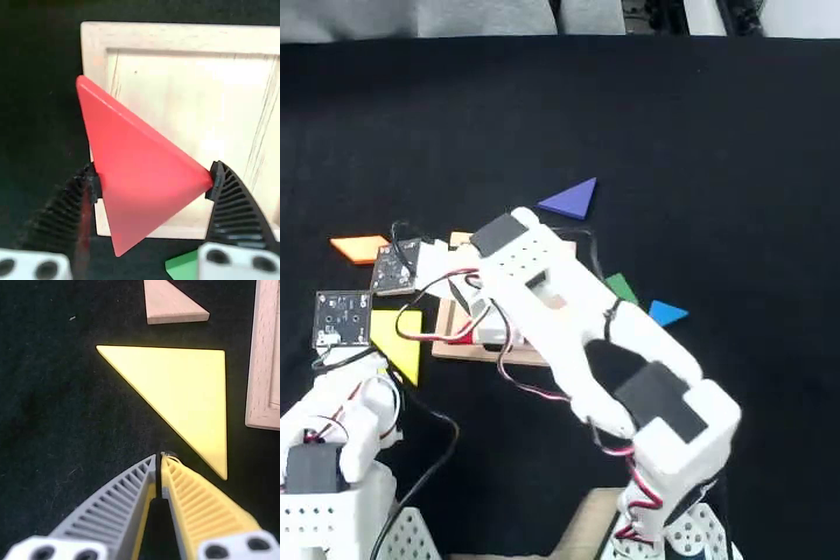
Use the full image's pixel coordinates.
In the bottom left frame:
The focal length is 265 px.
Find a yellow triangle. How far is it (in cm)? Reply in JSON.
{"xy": [179, 391], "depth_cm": 14.2}
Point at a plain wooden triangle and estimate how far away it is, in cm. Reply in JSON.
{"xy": [170, 306], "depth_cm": 14.7}
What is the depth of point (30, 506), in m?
0.135
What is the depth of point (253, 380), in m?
0.141
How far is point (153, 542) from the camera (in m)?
0.132
